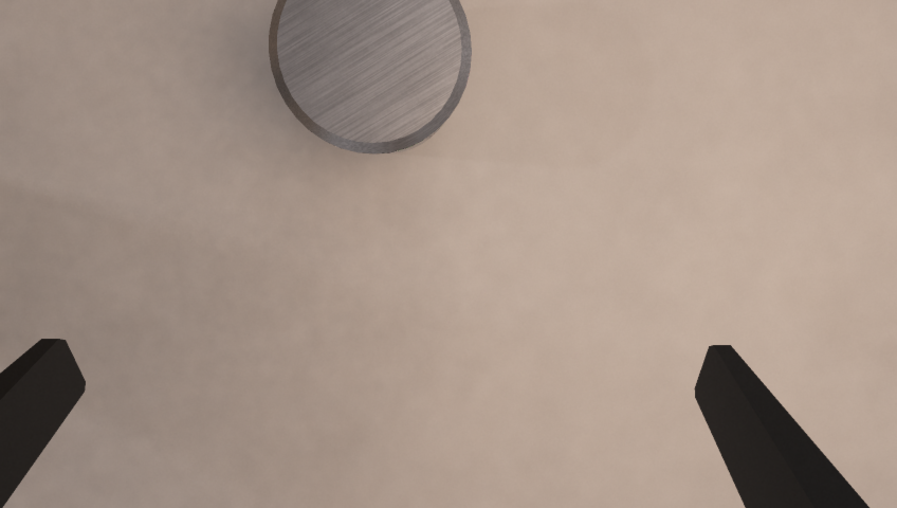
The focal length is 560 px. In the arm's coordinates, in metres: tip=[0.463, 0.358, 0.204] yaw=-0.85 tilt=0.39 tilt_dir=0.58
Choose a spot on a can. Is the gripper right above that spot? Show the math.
Can: at (370, 68)
Going straight down, the gripper lands at: (410, 211)
Gap right in the picture ≈ -0.012 m
Gap up in the picture ≈ 0.064 m
Picture right, in the arm's axes = (cos(yaw), sin(yaw)) = (cos(-0.85), sin(-0.85)) = (0.660, -0.751)
Picture up, in the arm's axes = (-sin(yaw), cos(yaw)) = (0.751, 0.660)
Move = gap right · picture right + gap up · picture up = -0.012 · (0.660, -0.751) + 0.064 · (0.751, 0.660) = (0.040, 0.051) m
Goal = tip + move = (0.463, 0.358) + (0.040, 0.051) = (0.503, 0.409) m
Length of the move = √(0.040² + 0.051²) = 0.065 m
Lined up (within 0.02 m)? 0.065 ≥ 0.02, so no
